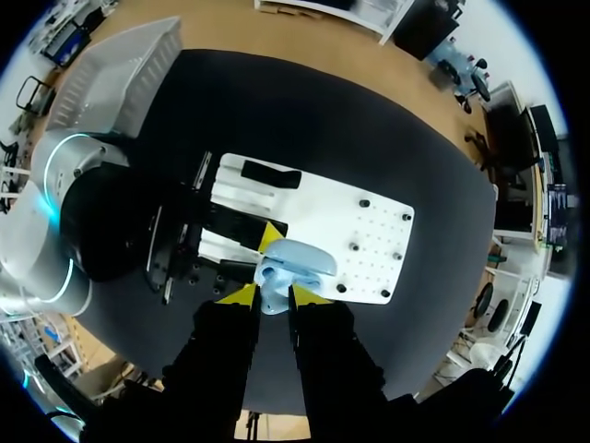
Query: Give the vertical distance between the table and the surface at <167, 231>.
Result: 0.121 meters
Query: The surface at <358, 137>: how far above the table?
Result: 0.000 meters
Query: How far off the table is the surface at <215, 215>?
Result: 0.114 meters
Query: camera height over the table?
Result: 0.251 meters
